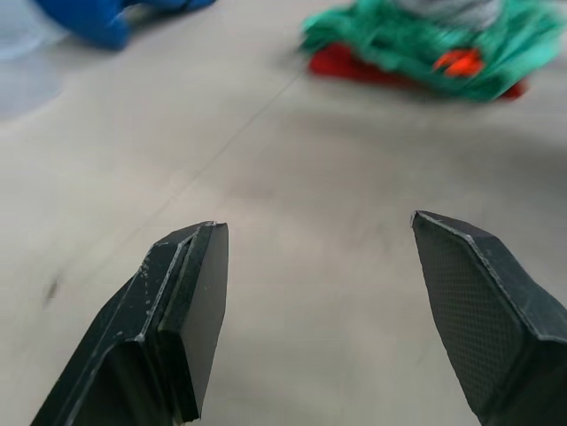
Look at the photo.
| pixel (423,63) depth | 332mm |
| depth order pixel (259,189) vs pixel (426,235) - farther | pixel (259,189) |
| pixel (421,74) camera range | 335mm |
| depth reading for pixel (220,261) | 88mm |
